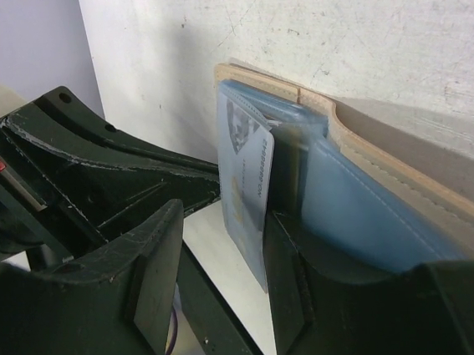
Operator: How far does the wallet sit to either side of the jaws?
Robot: 4.9 cm to the right.
